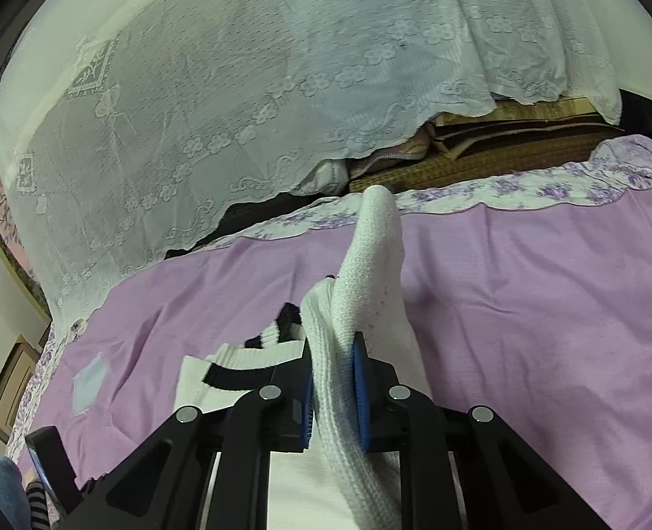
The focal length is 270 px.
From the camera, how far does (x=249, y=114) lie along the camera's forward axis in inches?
17.07

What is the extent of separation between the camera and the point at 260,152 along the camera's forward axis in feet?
1.579

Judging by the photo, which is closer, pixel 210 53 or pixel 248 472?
pixel 248 472

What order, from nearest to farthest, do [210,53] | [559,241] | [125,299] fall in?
[559,241] < [210,53] < [125,299]

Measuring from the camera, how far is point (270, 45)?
347 millimetres

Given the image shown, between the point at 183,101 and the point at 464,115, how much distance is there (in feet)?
1.700

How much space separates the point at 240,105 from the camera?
423 mm

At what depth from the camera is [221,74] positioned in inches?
15.10

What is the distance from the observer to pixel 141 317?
0.406m

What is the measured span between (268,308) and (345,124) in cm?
32.5

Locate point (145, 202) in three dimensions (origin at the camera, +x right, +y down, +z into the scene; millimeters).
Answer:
(-431, -150, 533)

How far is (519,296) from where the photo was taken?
0.684 ft

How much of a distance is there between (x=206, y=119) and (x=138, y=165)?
0.206 metres

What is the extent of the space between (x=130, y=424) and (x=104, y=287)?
1.926 ft

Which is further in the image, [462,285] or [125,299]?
[125,299]

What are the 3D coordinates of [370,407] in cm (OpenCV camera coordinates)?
(1.3, 4.3, 7.3)

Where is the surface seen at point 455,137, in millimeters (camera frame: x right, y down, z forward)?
(235, -236, 416)

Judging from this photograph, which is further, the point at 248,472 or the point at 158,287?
the point at 158,287

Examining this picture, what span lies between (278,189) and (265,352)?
361mm

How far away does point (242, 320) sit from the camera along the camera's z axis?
331 millimetres

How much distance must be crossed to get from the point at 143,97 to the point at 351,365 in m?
0.627

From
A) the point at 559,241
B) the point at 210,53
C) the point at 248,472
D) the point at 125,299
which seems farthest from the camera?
the point at 125,299

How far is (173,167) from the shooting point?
0.494 meters
